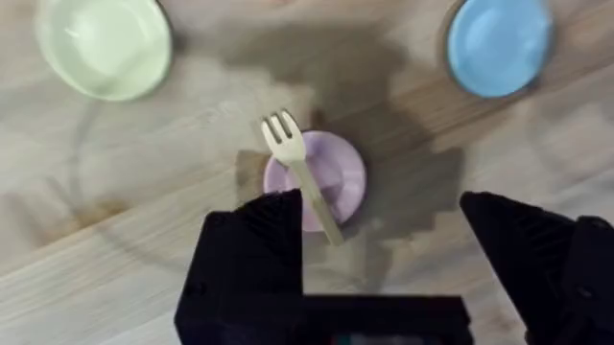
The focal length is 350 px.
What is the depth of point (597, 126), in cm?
29.7
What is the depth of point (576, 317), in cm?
10.2
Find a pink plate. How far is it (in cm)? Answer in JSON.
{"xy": [320, 179], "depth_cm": 27.2}
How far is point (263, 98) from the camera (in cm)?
26.0
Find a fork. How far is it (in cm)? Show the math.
Position in the image: (299, 172)
Edge pixels: (272, 113), (333, 244)
Size in pixels = sqrt((333 - 272)**2 + (244 - 113)**2) = 145 px
Physical size ~ 11.2 cm
Distance = focal length * physical size / size in pixels = 350 * 11.2 / 145 = 27.0 cm
